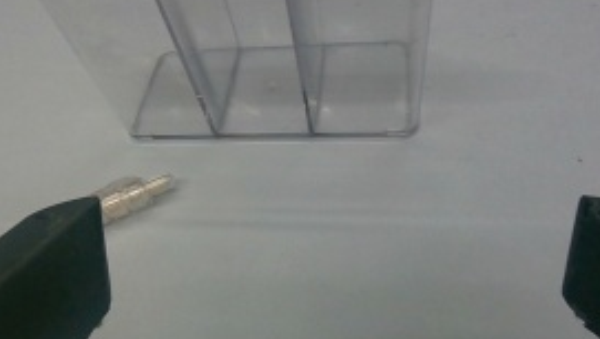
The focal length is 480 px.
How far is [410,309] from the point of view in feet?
0.51

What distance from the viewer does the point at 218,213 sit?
0.610 feet

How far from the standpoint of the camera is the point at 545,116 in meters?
0.19

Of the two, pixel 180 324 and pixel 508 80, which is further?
pixel 508 80

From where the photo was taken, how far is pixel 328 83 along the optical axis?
7.52 inches

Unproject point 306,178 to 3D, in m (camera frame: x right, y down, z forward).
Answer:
(0.003, 0.004, 0.191)

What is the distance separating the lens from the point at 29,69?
0.26m

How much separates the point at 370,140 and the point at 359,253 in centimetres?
5.1

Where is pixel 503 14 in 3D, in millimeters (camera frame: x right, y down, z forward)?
(97, -74, 234)

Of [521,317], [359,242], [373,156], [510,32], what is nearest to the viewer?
[521,317]

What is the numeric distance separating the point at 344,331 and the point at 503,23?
0.17 meters

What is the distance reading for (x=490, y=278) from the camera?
0.16m

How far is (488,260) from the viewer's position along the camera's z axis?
0.16m

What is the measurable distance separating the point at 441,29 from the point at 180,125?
5.16 inches

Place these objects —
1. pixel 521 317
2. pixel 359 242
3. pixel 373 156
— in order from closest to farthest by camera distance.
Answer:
1. pixel 521 317
2. pixel 359 242
3. pixel 373 156

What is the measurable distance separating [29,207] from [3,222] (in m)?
0.01

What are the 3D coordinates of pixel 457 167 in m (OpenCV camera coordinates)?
(0.060, -0.001, 0.185)

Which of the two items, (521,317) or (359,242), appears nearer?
(521,317)

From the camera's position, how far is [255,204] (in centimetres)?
18.6

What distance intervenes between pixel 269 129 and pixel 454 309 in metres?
0.10

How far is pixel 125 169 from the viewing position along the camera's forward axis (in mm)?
206

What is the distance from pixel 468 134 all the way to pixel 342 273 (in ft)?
0.26

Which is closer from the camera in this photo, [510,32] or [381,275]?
[381,275]
